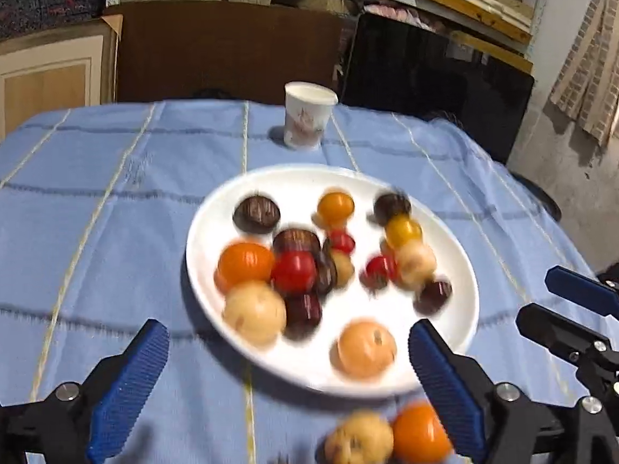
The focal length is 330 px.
1. If my eyes are on the orange @ (422, 443) and I'm where the camera is, should I glance left or right to spot the paper cup?
left
2. To push the orange @ (422, 443) toward the paper cup, should I put my hand on the left or right side of the orange @ (422, 443), as seen from the camera?
right
3. Using a camera frame where z increases straight out from the lens, is the z value of the orange @ (422, 443) larger than that of the paper cup?
no
4. In standard image coordinates, where y grows downward, which of the orange @ (422, 443) or the paper cup has the smaller y value?
the paper cup
